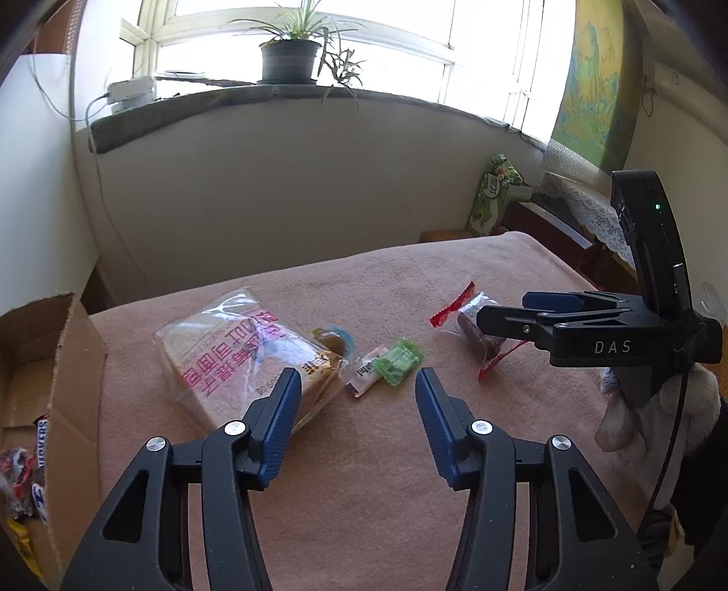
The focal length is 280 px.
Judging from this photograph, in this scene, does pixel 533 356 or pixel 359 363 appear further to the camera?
pixel 533 356

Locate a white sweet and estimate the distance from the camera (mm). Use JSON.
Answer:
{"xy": [364, 375], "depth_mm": 192}

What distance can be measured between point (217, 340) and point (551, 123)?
1294 millimetres

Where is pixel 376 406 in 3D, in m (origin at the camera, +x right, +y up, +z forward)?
(0.012, -0.071, 0.180)

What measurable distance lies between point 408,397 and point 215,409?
0.127 meters

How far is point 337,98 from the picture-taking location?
1.658 feet

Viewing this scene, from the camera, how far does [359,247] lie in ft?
2.669

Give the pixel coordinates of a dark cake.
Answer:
(478,334)

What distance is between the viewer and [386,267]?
0.962 ft

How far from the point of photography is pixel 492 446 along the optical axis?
0.212 feet

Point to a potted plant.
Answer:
[290, 55]

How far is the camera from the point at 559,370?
210 mm

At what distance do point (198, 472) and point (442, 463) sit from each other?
0.073 m

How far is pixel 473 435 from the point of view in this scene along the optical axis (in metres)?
0.070

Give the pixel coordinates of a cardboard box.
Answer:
(68,387)

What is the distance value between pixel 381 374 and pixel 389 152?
639 millimetres

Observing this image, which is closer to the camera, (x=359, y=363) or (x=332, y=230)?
(x=359, y=363)

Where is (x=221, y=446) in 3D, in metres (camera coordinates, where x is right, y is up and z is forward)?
(-0.039, -0.041, 0.065)

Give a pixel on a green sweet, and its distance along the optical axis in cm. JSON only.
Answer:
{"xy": [401, 362], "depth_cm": 20.4}

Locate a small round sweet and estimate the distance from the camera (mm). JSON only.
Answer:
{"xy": [334, 341], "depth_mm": 199}

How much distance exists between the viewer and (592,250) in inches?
27.57

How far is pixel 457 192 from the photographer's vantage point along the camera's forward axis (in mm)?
844

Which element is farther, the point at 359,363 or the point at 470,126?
the point at 470,126
